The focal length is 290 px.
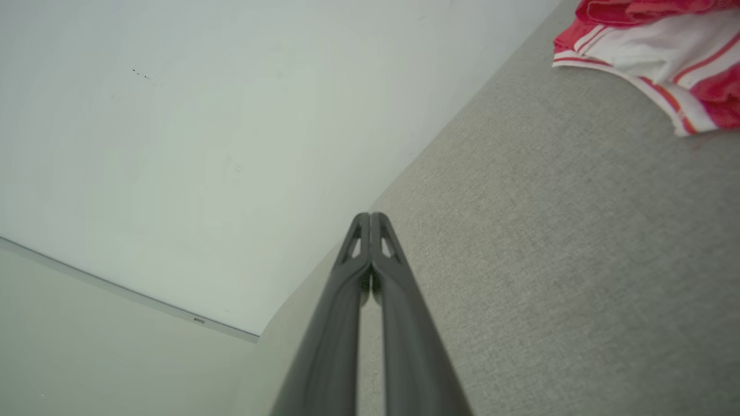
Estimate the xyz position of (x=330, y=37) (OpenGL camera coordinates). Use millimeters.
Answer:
(-69, 313, -526)

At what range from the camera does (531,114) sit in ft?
0.827

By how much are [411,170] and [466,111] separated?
0.111 meters

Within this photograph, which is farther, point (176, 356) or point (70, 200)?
point (176, 356)

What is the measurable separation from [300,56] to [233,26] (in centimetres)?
13.3

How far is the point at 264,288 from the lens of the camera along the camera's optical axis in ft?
3.114

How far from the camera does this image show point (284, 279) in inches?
36.15

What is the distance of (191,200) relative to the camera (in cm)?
75.0

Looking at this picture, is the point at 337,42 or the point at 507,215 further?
the point at 337,42

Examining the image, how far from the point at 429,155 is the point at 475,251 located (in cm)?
20.1

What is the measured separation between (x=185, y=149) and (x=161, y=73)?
16.9 cm

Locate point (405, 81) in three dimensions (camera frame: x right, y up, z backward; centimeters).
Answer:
(7.5, 24.7, -56.2)

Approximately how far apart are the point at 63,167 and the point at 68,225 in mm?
222

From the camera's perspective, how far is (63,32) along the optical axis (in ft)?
1.765

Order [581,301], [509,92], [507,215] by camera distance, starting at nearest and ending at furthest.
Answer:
[581,301] → [507,215] → [509,92]

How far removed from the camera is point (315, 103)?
594 mm

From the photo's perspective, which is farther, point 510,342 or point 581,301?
point 510,342

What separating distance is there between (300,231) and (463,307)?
2.105 feet

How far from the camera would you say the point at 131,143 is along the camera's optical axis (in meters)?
0.668

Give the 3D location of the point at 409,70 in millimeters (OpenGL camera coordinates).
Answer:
(82, 263, -551)

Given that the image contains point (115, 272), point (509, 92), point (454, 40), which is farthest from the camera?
point (115, 272)

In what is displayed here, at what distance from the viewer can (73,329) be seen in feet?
2.720

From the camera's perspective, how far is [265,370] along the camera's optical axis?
0.527 m
